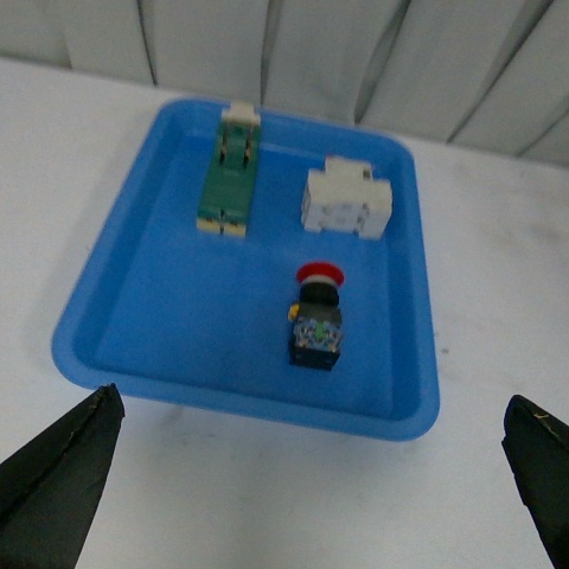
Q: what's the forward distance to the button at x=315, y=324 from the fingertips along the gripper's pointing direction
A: about 20.8 cm
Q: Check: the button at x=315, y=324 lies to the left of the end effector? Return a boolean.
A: false
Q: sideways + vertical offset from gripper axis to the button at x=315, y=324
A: right: 3.0 cm; down: 12.3 cm
